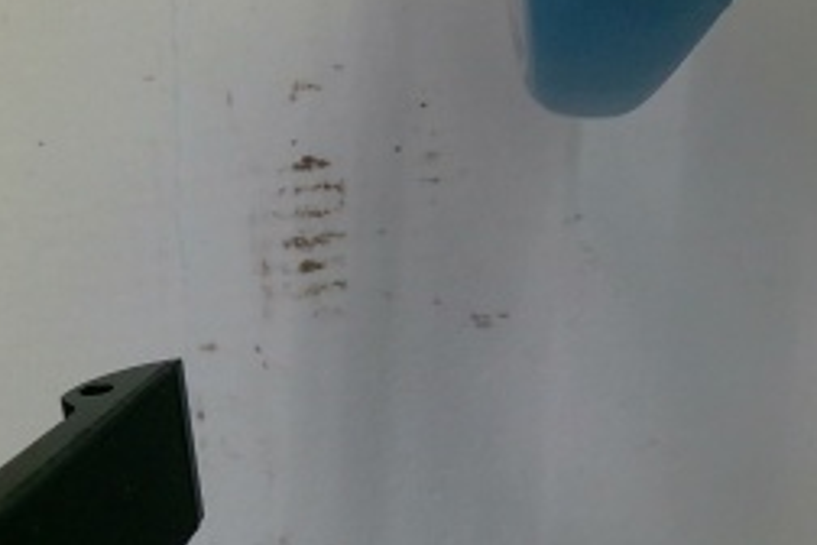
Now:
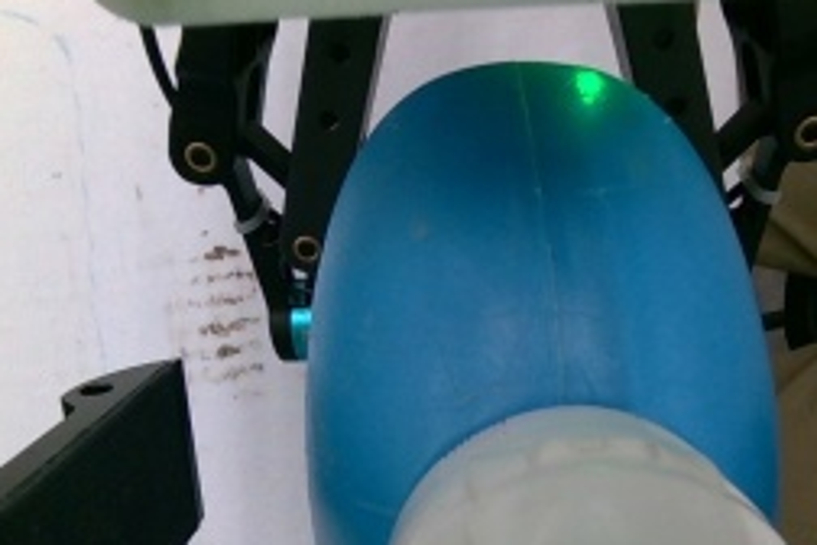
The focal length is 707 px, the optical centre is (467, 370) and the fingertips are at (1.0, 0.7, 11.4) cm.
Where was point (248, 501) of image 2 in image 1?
[321, 423]
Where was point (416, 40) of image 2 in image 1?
out of view
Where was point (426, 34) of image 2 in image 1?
out of view
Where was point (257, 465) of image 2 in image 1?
[333, 387]
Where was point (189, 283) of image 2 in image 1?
[275, 194]
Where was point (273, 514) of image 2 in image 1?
[347, 439]
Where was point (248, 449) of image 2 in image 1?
[324, 369]
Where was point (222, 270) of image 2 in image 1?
[309, 182]
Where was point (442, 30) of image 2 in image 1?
out of view
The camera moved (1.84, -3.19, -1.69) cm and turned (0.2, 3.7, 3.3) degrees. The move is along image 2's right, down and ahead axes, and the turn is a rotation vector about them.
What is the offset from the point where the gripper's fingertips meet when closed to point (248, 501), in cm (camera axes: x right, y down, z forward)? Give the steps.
Same point in image 1: (321, 423)
Lens distortion: small
Without the rotation = (321, 423) rotated by (-0.2, -3.7, -3.3) degrees = (276, 436)
Shift in y = 436 - 501 = -65 px
Pixels from centre = 436 - 370 = 66 px
Depth = (focal length · move down - pixels from centre · move ahead) / shift = (707 · (-3.19) - 66 · (-1.69)) / (-65) = (-2255.33 - (-111.54)) / (-65) = -2143.79 / (-65) = 33.0 cm
Right of the camera = (x - centre x) · depth / focal length = (248 - 467) · 33.0 / 707 = -10.2 cm
Down from the camera = (y - centre y) · depth / focal length = (501 - 370) · 33.0 / 707 = 6.1 cm
Offset = (right, down, depth) - fingertips = (-10.2, 6.1, 33.0) - (1.0, 0.7, 11.4) = (-11.2, 5.4, 21.6) cm
Between the fingers? no
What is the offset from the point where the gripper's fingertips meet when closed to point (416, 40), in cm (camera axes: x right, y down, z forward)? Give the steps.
Same point in image 1: out of view, so can't triangulate
Depth ≈ 31.7 cm
Right of the camera = (x - centre x) · depth / focal length = (416 - 467) · 31.7 / 707 = -2.3 cm
Down from the camera = (y - centre y) · depth / focal length = (40 - 370) · 31.7 / 707 = -14.8 cm
Offset = (right, down, depth) - fingertips = (-2.3, -14.8, 31.7) - (1.0, 0.7, 11.4) = (-3.3, -15.5, 20.3) cm
Between the fingers? no
